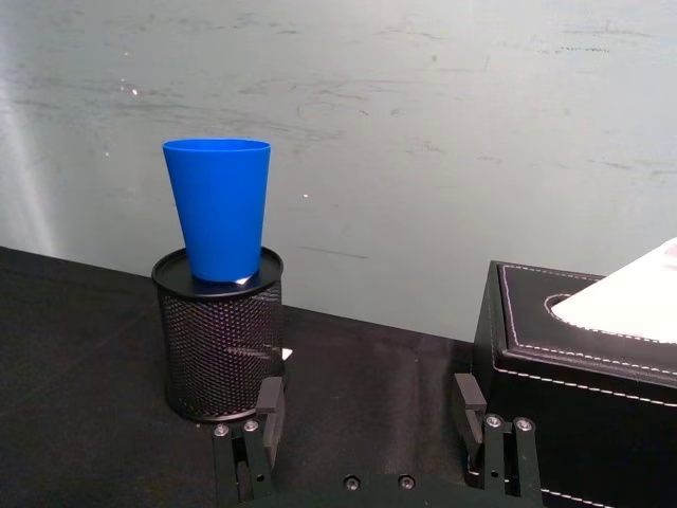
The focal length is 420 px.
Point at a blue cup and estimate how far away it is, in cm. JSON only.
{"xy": [219, 222], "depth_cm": 23.8}
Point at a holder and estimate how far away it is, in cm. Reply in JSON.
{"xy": [220, 333], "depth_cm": 24.9}
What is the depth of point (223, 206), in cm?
23.5
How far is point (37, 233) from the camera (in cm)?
91.8
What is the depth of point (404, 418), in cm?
28.7
